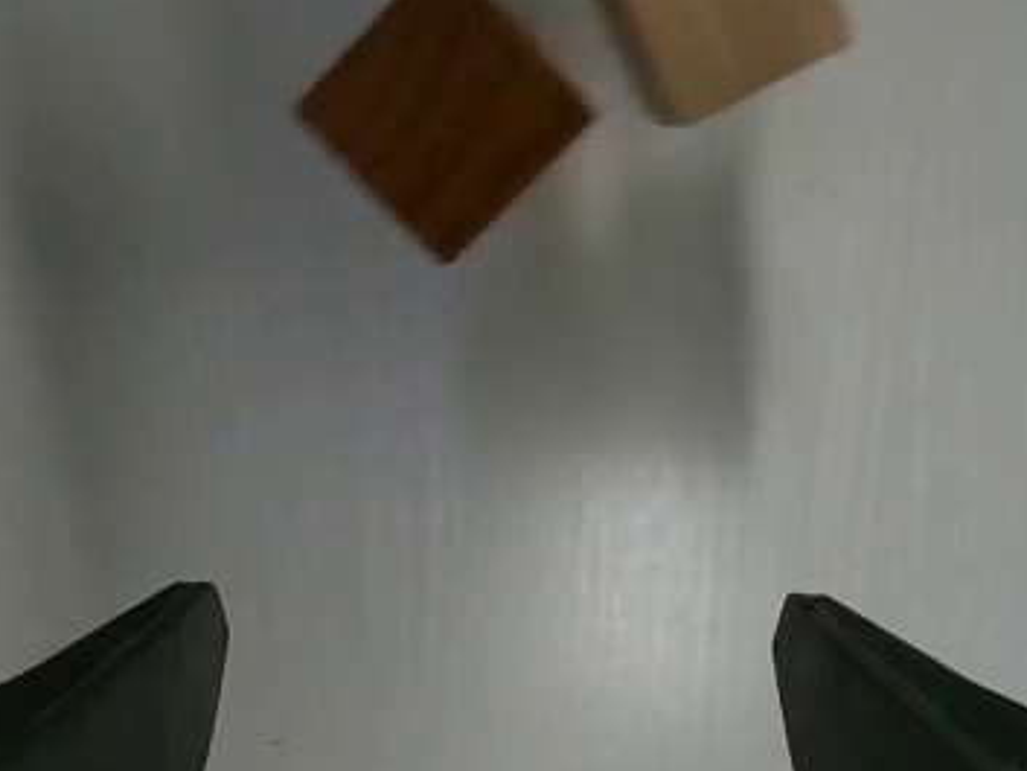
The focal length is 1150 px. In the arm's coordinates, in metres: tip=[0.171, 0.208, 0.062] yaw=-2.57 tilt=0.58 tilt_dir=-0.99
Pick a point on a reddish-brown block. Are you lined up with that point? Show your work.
Reddish-brown block: at (446, 112)
Where the gripper would land: (493, 467)
Gap right in the image: about -0.006 m
Gap up in the image: about 0.065 m
Image right, in the arm's axes = (cos(yaw), sin(yaw)) = (cos(-2.57), sin(-2.57)) = (-0.841, -0.541)
Image up, in the arm's axes = (-sin(yaw), cos(yaw)) = (0.541, -0.841)
Move = gap right * image right + gap up * image up = -0.006 * (-0.841, -0.541) + 0.065 * (0.541, -0.841) = (0.040, -0.051) m
Target = tip + move = (0.171, 0.208) + (0.040, -0.051) = (0.211, 0.157) m
Length of the move = sqrt(0.040^2 + (-0.051)^2) = 0.065 m
Lined up (within 0.02 m)? 0.065 >= 0.02, so no
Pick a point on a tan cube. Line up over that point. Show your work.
Tan cube: at (725, 1)
Where the gripper would land: (493, 467)
Gap right in the image: about 0.036 m
Gap up in the image: about 0.082 m
Image right, in the arm's axes = (cos(yaw), sin(yaw)) = (cos(-2.57), sin(-2.57)) = (-0.841, -0.541)
Image up, in the arm's axes = (-sin(yaw), cos(yaw)) = (0.541, -0.841)
Move = gap right * image right + gap up * image up = 0.036 * (-0.841, -0.541) + 0.082 * (0.541, -0.841) = (0.014, -0.088) m
Target = tip + move = (0.171, 0.208) + (0.014, -0.088) = (0.185, 0.120) m
Length of the move = sqrt(0.014^2 + (-0.088)^2) = 0.089 m
Already lined up (within 0.02 m)? 0.089 >= 0.02, so no
